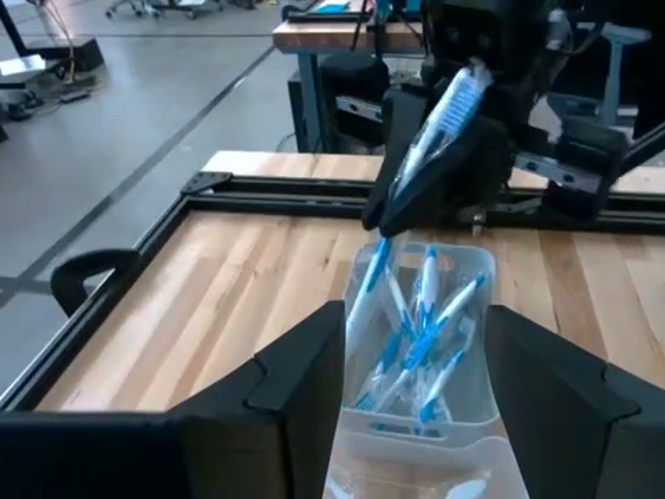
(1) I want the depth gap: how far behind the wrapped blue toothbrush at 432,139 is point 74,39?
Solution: 450.7 cm
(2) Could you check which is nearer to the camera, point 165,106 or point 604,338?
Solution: point 604,338
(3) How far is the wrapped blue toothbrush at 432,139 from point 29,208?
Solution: 292.8 cm
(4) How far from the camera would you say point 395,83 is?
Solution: 27.5 cm
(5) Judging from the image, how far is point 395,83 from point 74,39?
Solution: 554.0 cm
